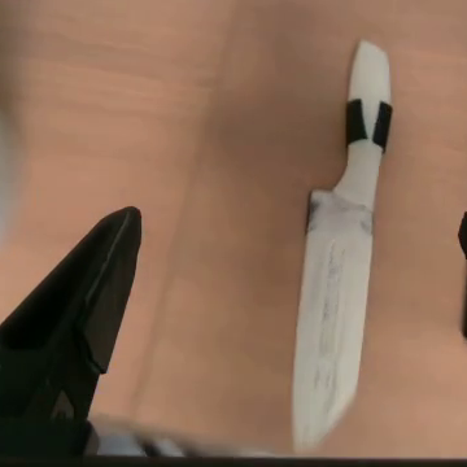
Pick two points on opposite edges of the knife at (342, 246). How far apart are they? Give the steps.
Physical span ≈ 4.1 cm
Opposite edges: (307, 242), (371, 250)
Span in pixels = sqrt((371 - 307)^2 + (250 - 242)^2) = 64 px
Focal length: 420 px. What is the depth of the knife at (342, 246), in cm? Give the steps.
Depth = focal length * physical span / span in pixels = 420 * 4.1 / 64 = 26.9 cm
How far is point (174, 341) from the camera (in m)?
0.267
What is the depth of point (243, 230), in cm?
28.8
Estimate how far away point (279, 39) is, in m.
0.334
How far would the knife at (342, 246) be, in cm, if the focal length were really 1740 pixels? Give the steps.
Depth = focal length * physical span / span in pixels = 1740 * 4.1 / 64 = 111.5 cm
